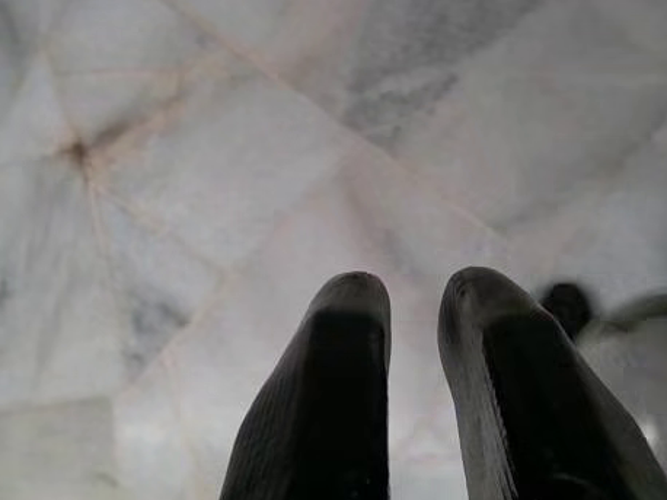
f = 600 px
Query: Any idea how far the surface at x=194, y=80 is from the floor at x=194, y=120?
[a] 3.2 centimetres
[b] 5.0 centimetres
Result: b
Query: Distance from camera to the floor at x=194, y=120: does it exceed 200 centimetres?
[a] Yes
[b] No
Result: b
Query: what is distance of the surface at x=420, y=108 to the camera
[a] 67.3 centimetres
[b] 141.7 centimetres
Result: a
